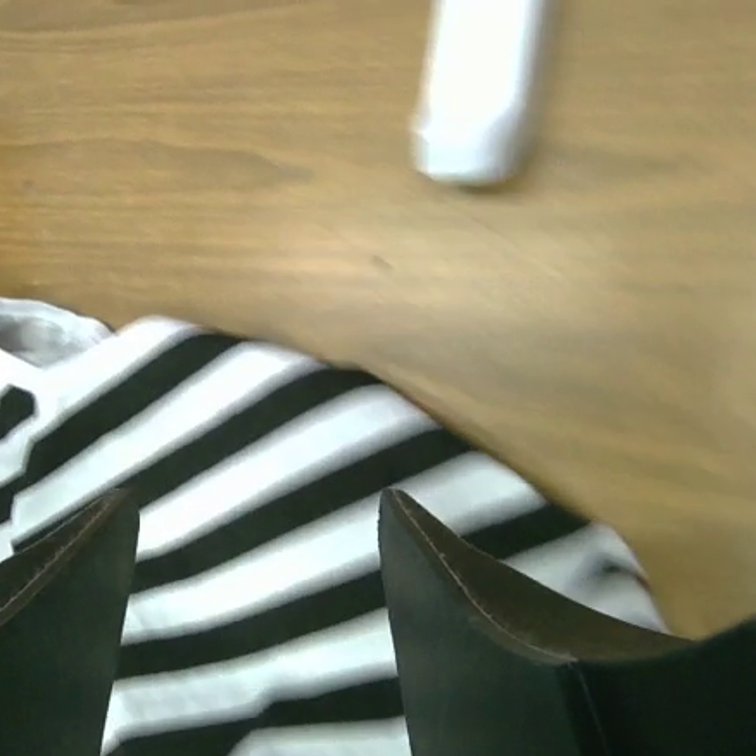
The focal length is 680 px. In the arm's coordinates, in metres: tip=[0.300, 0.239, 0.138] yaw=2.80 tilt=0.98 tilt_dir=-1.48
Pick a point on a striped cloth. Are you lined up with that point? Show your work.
Striped cloth: at (256, 717)
Where the gripper would land if lowered straight down: (422, 469)
Gap right in the image ≈ -0.059 m
Gap up in the image ≈ -0.092 m
Image right, in the arm's axes = (cos(yaw), sin(yaw)) = (cos(2.80), sin(2.80)) = (-0.942, 0.335)
Image up, in the arm's axes = (-sin(yaw), cos(yaw)) = (-0.335, -0.942)
Move = gap right * image right + gap up * image up = -0.059 * (-0.942, 0.335) + (-0.092) * (-0.335, -0.942) = (0.086, 0.067) m
New position = tip + move = (0.300, 0.239) + (0.086, 0.067) = (0.386, 0.306) m
Length of the move = sqrt(0.086^2 + 0.067^2) = 0.109 m
Lined up (within 0.02 m)? 0.109 >= 0.02, so no
